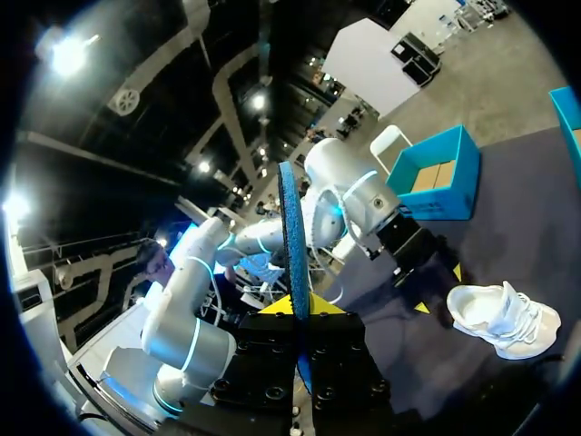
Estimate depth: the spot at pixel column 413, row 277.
Around 51.0 centimetres.
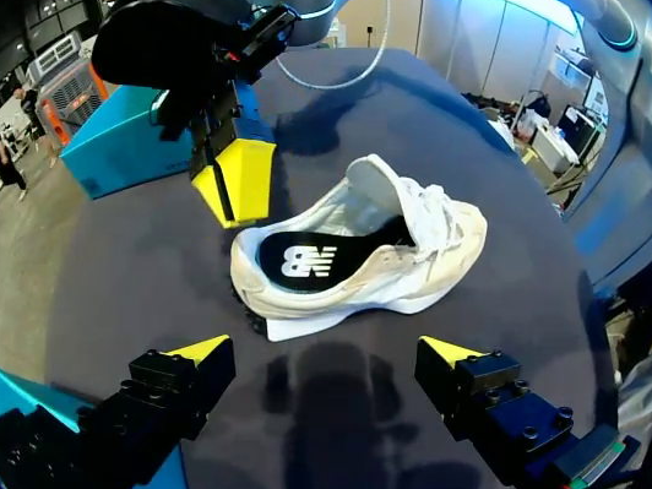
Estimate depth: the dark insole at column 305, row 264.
Around 22.5 centimetres.
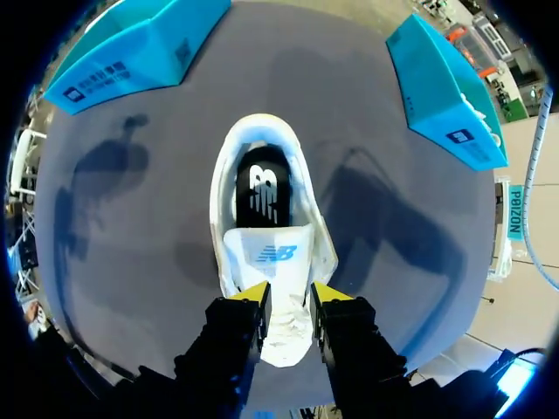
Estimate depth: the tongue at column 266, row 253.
Around 13.6 centimetres.
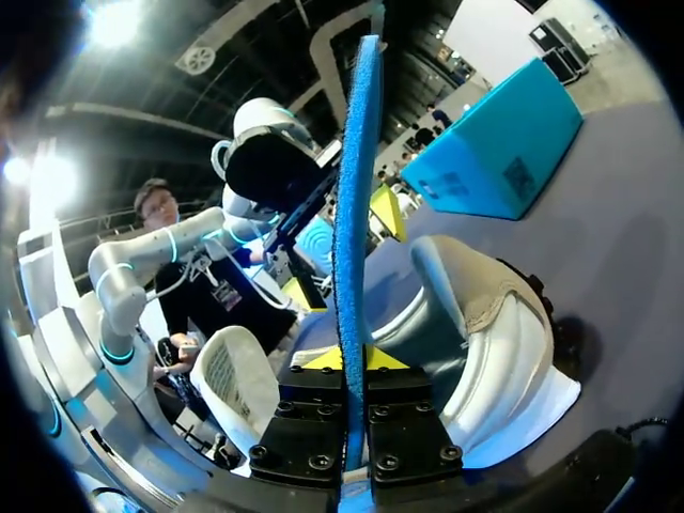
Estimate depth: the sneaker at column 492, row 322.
Around 6.6 centimetres.
